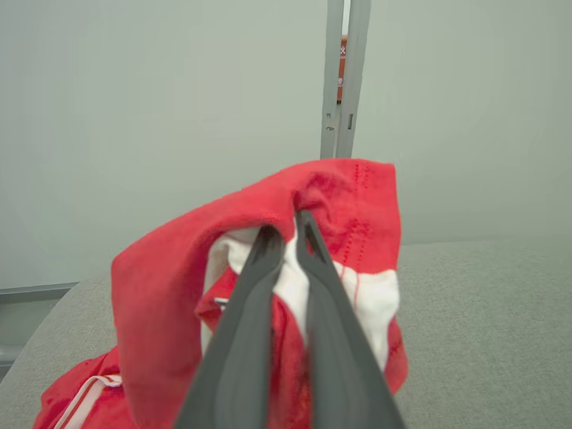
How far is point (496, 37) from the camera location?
59.3cm

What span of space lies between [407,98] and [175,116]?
1.672 ft

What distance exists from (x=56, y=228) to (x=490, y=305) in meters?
0.916

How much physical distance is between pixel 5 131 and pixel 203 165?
1.355ft

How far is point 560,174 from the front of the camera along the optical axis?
0.825 m

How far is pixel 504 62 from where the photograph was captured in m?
0.624

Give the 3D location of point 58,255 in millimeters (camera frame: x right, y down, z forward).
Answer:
(-612, 112, 755)

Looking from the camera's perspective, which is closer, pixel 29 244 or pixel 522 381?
pixel 522 381

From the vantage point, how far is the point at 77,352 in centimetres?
34.6

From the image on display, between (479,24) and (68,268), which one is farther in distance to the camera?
(68,268)

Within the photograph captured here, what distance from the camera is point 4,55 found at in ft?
1.606

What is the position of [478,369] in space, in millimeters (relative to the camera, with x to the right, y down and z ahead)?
(208, 167, 316)

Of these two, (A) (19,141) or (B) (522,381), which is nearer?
(B) (522,381)

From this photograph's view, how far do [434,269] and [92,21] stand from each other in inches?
28.27

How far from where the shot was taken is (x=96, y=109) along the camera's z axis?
56.9 cm

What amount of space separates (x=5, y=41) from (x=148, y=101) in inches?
10.38

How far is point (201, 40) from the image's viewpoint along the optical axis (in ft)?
1.727

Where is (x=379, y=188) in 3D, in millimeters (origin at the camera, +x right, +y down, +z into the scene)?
(38, -11, 118)

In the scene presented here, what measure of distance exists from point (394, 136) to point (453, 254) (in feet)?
1.067

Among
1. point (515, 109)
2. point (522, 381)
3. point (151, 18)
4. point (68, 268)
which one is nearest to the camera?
point (522, 381)

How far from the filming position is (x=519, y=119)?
70.8cm

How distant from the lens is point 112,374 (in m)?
0.275

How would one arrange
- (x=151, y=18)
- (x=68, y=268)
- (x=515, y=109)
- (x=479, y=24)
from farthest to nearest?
(x=68, y=268), (x=515, y=109), (x=479, y=24), (x=151, y=18)
